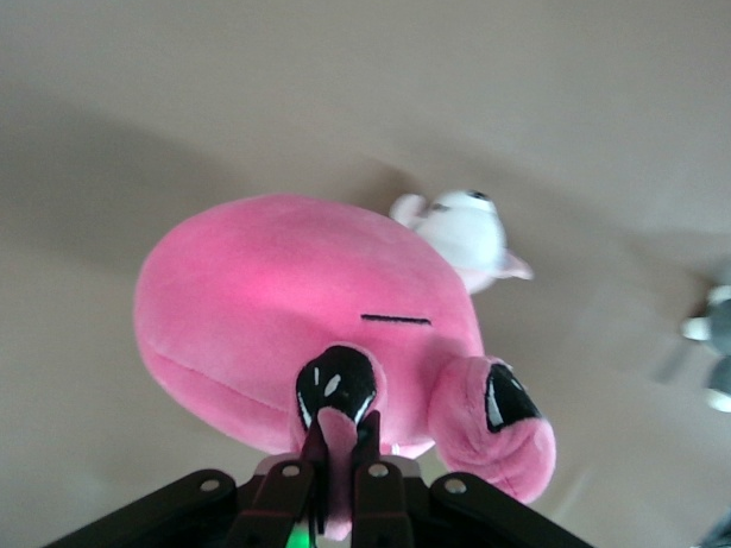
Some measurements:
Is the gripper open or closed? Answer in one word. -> Closed
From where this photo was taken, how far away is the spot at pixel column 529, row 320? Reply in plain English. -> It's about 28.4 in away.
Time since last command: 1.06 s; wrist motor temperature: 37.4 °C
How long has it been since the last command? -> 1.06 s
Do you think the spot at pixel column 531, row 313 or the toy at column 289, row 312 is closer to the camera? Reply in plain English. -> The toy at column 289, row 312 is closer.
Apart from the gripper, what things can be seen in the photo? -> A pink plush toy, a white plush toy, and grey and white objects at the right edge
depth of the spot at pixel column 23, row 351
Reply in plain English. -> Approximately 21.5 in.
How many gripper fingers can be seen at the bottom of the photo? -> Two
